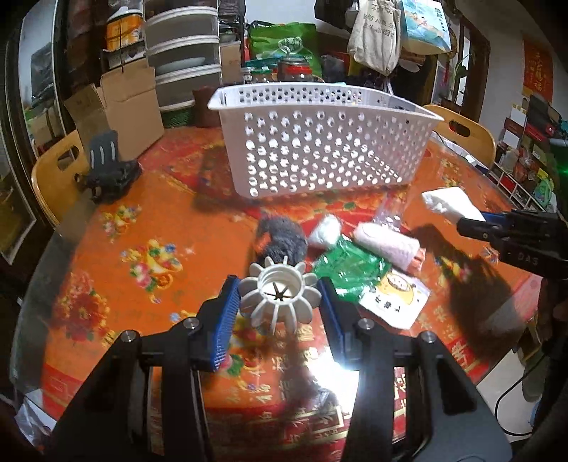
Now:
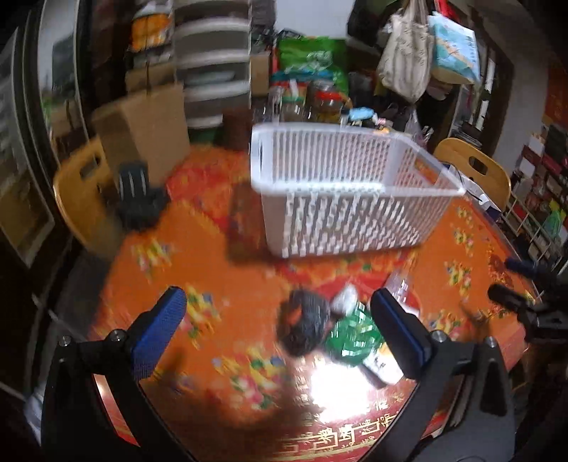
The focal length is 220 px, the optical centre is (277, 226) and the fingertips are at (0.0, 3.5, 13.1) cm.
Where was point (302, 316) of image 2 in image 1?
[271, 241]
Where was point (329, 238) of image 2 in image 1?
[301, 169]
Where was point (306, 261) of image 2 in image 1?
[280, 204]
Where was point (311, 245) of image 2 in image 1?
[281, 178]
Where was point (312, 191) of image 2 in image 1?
[271, 106]
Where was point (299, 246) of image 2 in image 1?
[267, 179]
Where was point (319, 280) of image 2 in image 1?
[295, 219]
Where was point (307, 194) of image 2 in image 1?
[266, 108]
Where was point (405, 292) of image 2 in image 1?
[398, 224]
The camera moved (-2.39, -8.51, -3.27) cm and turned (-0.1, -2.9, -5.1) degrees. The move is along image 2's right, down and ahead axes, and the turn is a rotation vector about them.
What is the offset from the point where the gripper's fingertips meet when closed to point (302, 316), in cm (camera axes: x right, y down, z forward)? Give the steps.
In image 1: (271, 241)
Lens distortion: too large to triangulate
Depth ≈ 22.5 cm
Right of the camera ≈ 2.8 cm
Down from the camera ≈ 9.8 cm
Offset = (right, down, depth) - fingertips = (2.8, 9.8, 22.5) - (0.0, 3.5, 13.1) = (2.8, 6.3, 9.4) cm
If I closed now, would that point be between the fingertips? no
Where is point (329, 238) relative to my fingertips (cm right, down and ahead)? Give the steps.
In image 1: (301, 169)
Lens distortion: small
Corrected for the turn = (301, 169) rotated by (0.1, 2.9, 5.1) degrees = (317, 171)
Disparity in y = 171 - 238 = -67 px
Pixels from centre = 171 - 226 = -55 px
Depth = (focal length × move down - pixels from centre × move ahead) / disparity = (220 × (-8.51) - (-55) × (-3.27)) / (-67) = (-1872.2 - 179.85) / (-67) = -2052.05 / (-67) = 30.6 cm
Right of the camera ≈ 7.5 cm
Down from the camera ≈ 1.7 cm
Offset = (right, down, depth) - fingertips = (7.5, 1.7, 30.6) - (0.0, 3.5, 13.1) = (7.5, -1.8, 17.5) cm
If I closed now, would that point be between the fingertips? no
